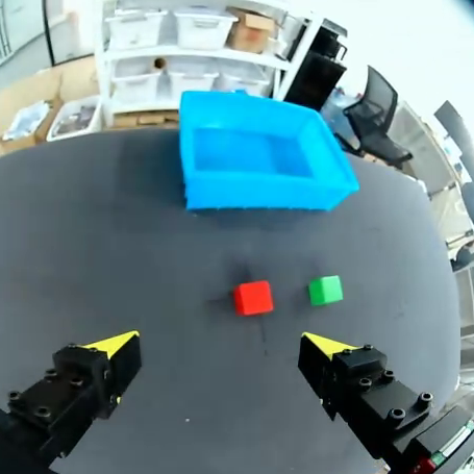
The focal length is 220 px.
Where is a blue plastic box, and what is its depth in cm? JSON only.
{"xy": [253, 151], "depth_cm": 31.4}
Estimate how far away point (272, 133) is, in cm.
33.2
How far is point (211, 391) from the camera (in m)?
0.20
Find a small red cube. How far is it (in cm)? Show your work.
Location: (253, 299)
Endpoints: (250, 282), (255, 314)
Span in pixels = sqrt((255 - 250)**2 + (314 - 282)**2) = 32 px
Actual span ~ 3.2 cm
Distance from the camera = focal length * actual span / span in pixels = 220 * 3.2 / 32 = 22.0 cm
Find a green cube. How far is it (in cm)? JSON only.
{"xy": [325, 289], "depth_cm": 23.3}
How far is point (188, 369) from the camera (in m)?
0.20
